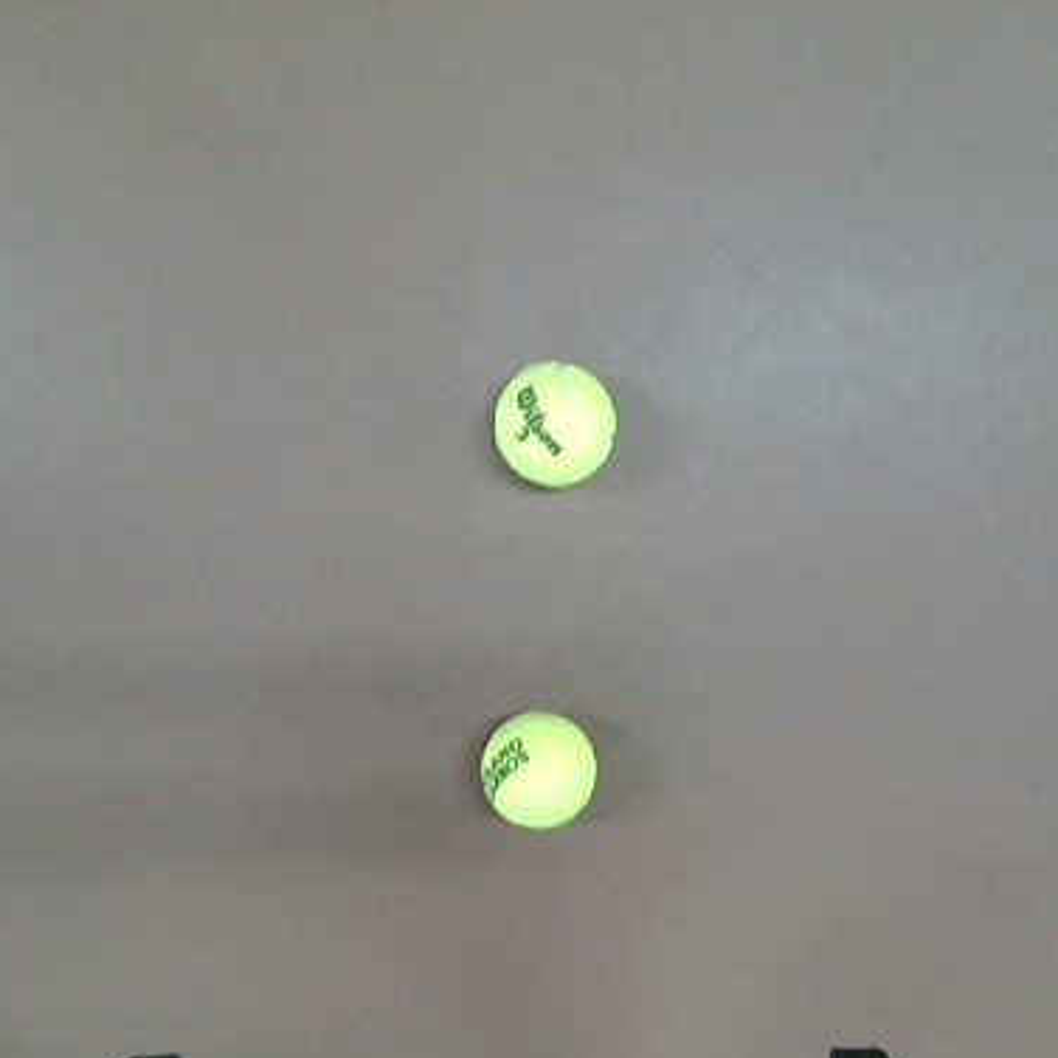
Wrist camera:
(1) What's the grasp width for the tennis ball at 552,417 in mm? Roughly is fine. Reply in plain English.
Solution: Close to 64mm.
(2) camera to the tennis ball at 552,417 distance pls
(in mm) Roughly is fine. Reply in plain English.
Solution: Somewhere near 582mm.
